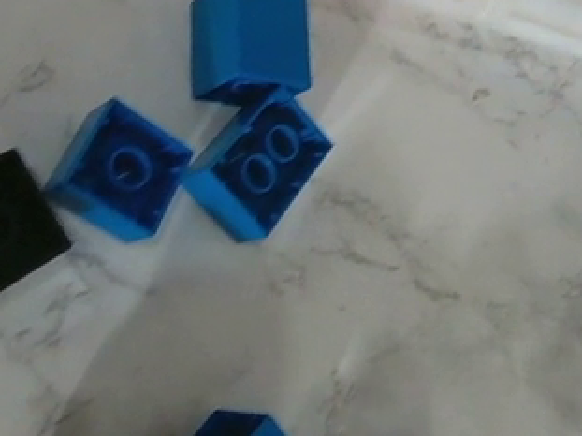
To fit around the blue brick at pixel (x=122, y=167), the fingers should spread 3.4 centimetres.
